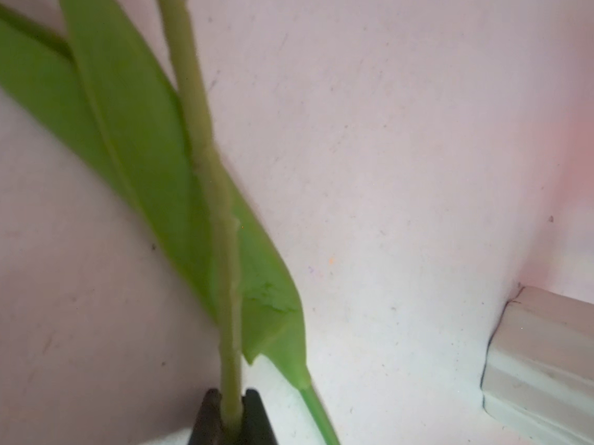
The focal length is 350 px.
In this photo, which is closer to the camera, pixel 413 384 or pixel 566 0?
pixel 413 384

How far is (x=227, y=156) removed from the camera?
3.27 inches

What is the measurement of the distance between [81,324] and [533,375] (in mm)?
231

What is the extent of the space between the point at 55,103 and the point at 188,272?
42 millimetres

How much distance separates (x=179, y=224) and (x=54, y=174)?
0.085ft

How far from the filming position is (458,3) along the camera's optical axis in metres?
0.14

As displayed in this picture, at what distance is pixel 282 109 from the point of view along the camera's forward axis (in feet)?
0.30

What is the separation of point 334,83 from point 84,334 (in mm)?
88

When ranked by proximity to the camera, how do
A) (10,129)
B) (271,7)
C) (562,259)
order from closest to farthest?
(10,129) < (271,7) < (562,259)

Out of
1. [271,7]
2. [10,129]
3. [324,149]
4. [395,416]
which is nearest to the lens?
[10,129]

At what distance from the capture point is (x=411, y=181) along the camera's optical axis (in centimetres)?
13.9

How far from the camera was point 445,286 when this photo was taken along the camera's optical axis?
6.93 inches

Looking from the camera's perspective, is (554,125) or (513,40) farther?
(554,125)

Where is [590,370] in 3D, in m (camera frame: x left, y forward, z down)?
(-0.138, 0.203, 0.067)

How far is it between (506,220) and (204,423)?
7.39 inches

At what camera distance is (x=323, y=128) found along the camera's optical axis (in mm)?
103

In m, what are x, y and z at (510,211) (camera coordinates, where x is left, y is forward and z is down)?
(-0.109, 0.211, -0.006)

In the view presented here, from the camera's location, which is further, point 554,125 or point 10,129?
point 554,125

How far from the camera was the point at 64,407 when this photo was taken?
0.07 meters

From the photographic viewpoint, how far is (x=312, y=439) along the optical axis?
0.13 meters

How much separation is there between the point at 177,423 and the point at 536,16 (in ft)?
0.72

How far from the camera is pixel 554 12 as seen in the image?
0.20 metres

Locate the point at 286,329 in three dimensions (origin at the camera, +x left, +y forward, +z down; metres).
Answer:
(0.004, 0.097, 0.027)
